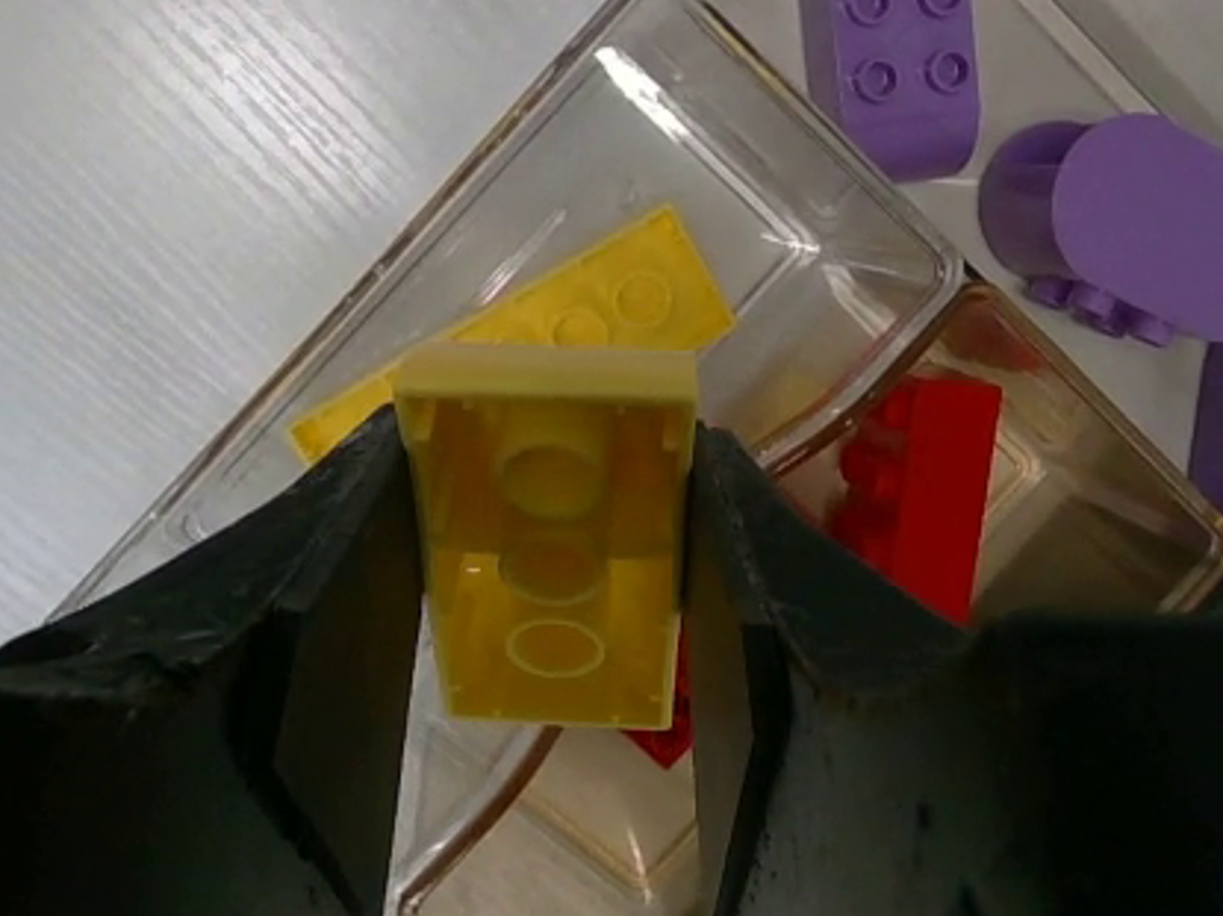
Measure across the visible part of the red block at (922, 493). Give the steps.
Physical size ≈ 3.0 cm
Endpoints: (848, 481), (985, 504)
Size in the image = √((985 − 848)² + (504 − 481)²) = 139 px
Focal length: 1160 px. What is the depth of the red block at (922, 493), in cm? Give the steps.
Distance = focal length × physical size ÷ size in the image = 1160 × 3.0 ÷ 139 = 25.0 cm
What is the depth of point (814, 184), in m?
0.242
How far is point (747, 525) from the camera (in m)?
0.102
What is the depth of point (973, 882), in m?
0.042
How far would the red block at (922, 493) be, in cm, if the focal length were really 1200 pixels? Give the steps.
Distance = focal length × physical size ÷ size in the image = 1200 × 3.0 ÷ 139 = 25.9 cm
